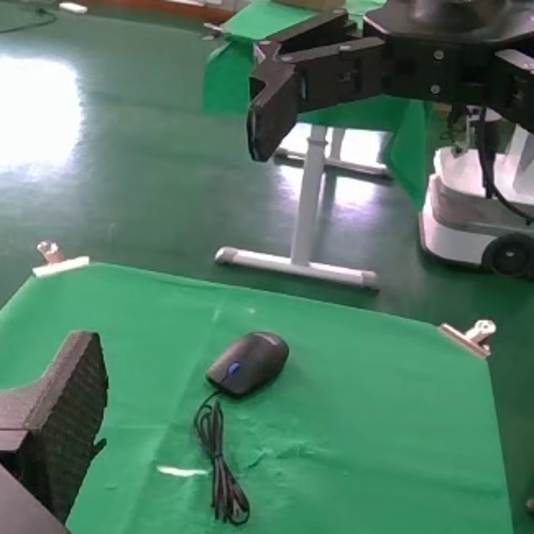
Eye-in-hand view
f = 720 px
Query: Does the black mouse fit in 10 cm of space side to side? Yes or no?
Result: yes
